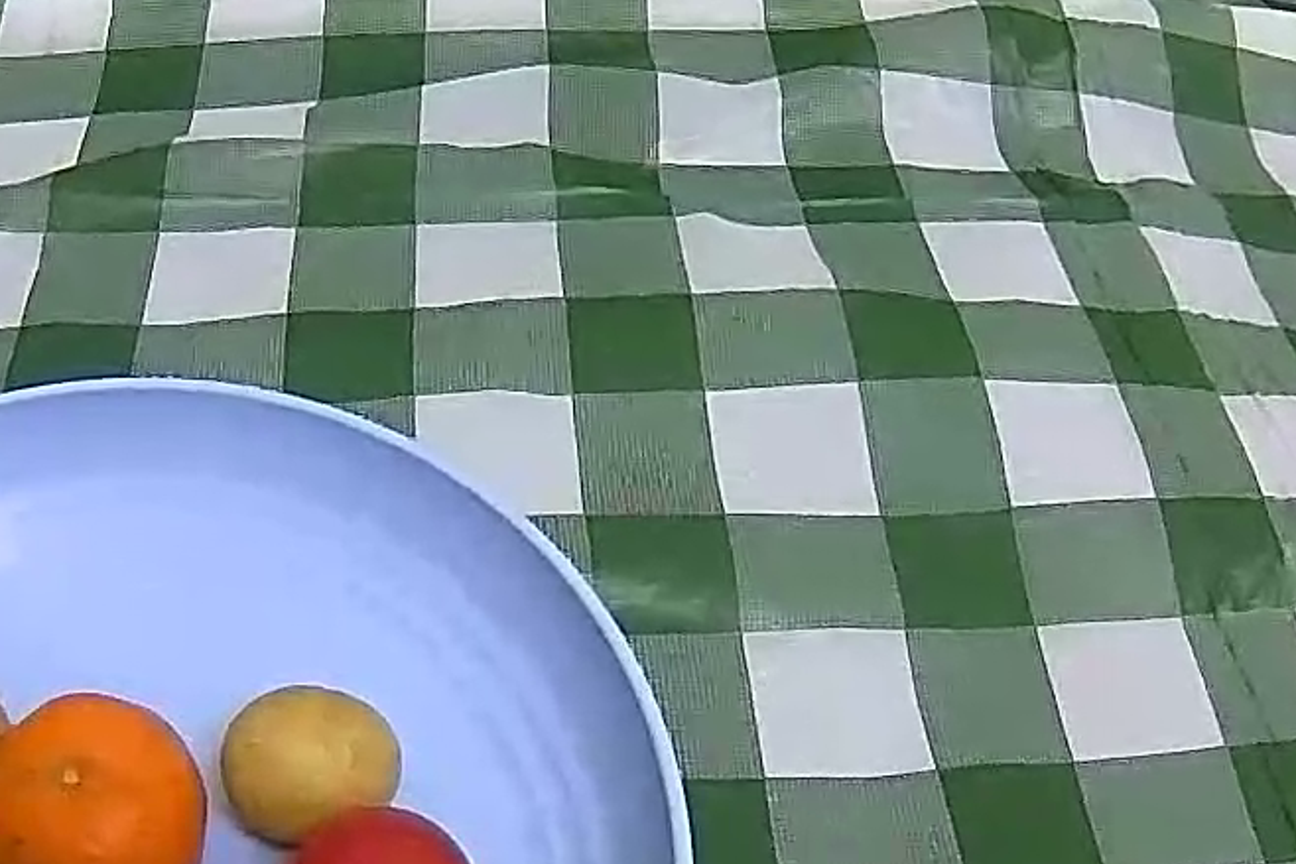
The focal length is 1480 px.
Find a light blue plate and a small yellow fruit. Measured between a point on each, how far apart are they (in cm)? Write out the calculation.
Light blue plate: pixel (182, 548), depth: about 25.7 cm
Small yellow fruit: pixel (302, 752), depth: about 22.0 cm
Difference across the image: about 4.6 cm
Depth difference = 25.7 - 22.0 = 3.7 cm
Distance = sqrt(difference across the image^2 + depth difference^2) = sqrt(4.6^2 + 3.7^2) = 5.9 cm
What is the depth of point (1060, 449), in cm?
29.6
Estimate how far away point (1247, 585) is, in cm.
28.4
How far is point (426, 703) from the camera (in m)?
0.245
